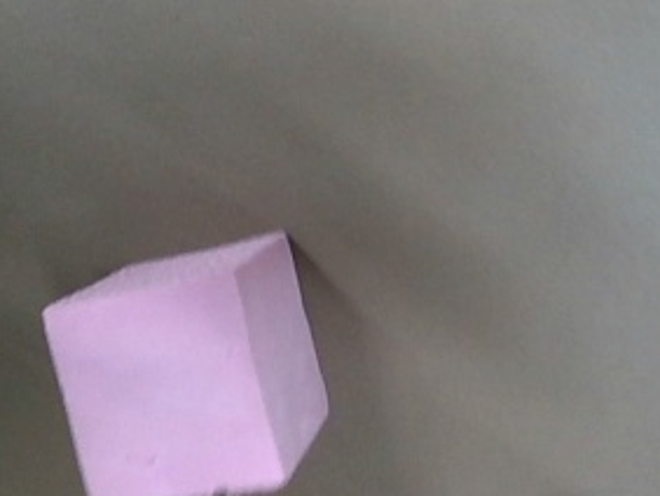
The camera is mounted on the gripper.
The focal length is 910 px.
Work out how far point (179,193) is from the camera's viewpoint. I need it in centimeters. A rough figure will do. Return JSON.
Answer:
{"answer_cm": 30}
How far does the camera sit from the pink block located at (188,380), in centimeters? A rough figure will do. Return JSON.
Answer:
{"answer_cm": 24}
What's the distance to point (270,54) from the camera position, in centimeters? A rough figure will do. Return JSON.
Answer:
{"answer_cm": 29}
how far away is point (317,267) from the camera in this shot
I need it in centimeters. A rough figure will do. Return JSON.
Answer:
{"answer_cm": 30}
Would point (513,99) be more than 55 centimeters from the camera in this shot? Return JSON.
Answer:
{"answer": false}
